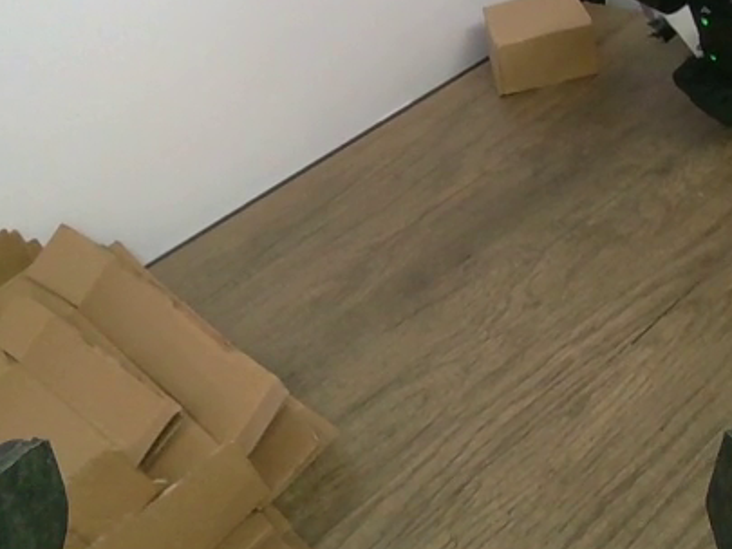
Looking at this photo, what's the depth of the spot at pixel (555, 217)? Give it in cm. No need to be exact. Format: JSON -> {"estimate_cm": 58}
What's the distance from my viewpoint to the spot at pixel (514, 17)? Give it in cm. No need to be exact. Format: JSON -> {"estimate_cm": 76}
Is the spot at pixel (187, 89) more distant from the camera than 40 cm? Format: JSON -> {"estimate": true}
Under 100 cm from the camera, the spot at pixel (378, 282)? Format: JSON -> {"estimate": true}
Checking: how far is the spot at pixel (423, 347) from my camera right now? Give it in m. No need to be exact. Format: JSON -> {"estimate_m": 0.52}
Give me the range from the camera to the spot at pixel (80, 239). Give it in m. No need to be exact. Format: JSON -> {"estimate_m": 0.65}
